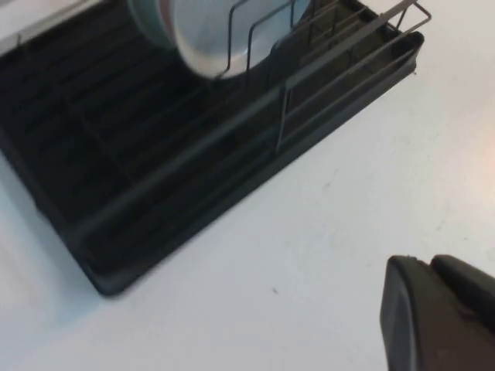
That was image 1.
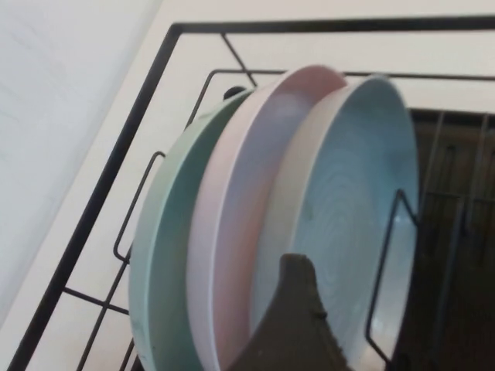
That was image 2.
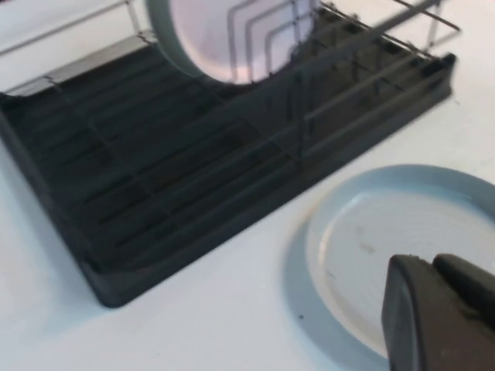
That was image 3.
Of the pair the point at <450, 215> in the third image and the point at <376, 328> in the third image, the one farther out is the point at <450, 215> in the third image.
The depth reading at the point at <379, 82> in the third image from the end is 0.494 m.
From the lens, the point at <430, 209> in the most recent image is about 0.390 m away.
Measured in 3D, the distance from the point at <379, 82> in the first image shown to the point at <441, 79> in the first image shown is 0.070 m.
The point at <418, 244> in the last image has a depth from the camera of 0.371 m.
